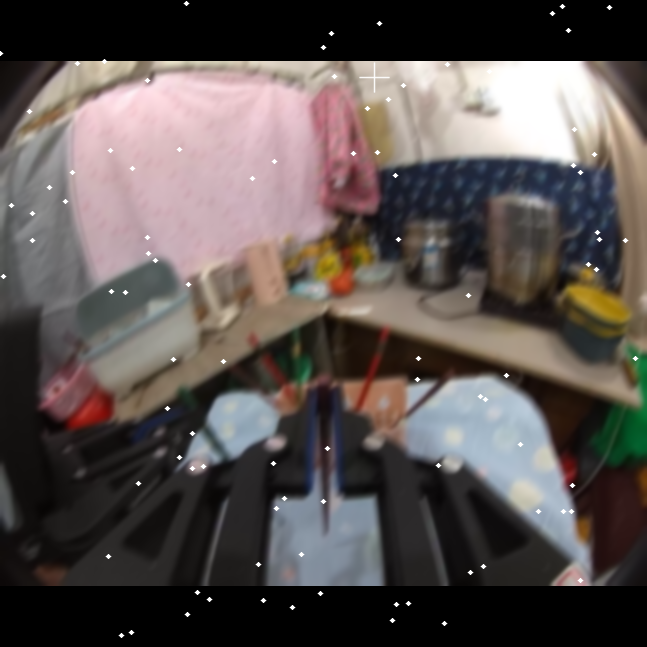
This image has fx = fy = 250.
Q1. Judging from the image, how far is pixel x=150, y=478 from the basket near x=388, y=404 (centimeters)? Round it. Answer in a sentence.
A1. Going straight from pixel x=150, y=478 to the basket near x=388, y=404 covers 34 cm.

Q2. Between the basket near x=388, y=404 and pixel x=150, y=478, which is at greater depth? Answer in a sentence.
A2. Of the basket near x=388, y=404 and pixel x=150, y=478, the one sitting further away is the basket near x=388, y=404.

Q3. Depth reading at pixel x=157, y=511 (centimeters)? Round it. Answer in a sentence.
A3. The distance from the camera to pixel x=157, y=511 is 4 cm.

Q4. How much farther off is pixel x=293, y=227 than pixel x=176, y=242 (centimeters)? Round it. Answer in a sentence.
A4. In this image, pixel x=293, y=227 is behind pixel x=176, y=242 by roughly 40 cm.

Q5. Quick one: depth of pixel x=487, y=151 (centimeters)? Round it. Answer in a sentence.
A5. The distance between the lens and pixel x=487, y=151 is 71 cm.

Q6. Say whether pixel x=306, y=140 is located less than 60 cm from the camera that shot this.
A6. no

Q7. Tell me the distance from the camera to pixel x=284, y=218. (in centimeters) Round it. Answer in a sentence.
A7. The photo places pixel x=284, y=218 at a depth of 110 cm.

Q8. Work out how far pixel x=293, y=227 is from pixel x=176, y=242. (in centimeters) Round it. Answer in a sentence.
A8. Taking depth into account, pixel x=293, y=227 and pixel x=176, y=242 are 59 cm apart.

